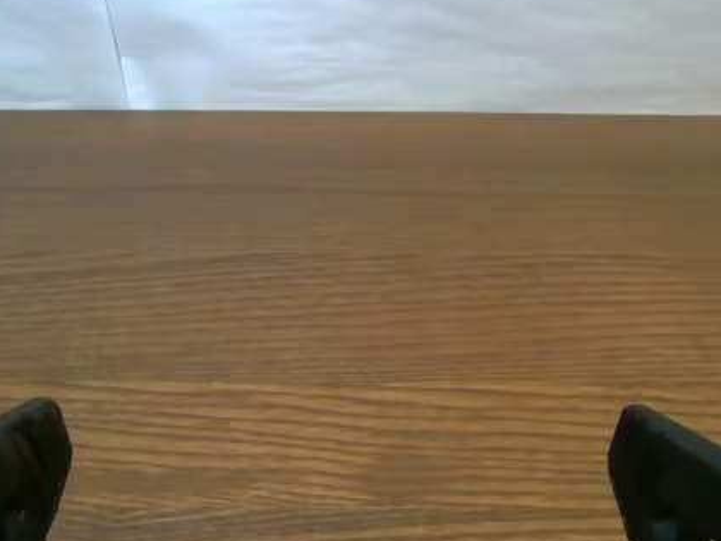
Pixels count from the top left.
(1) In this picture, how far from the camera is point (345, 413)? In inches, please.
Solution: About 12 in
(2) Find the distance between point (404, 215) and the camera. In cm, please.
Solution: About 45 cm
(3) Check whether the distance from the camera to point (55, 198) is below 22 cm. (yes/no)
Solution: No
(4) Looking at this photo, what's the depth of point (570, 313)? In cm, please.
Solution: About 37 cm
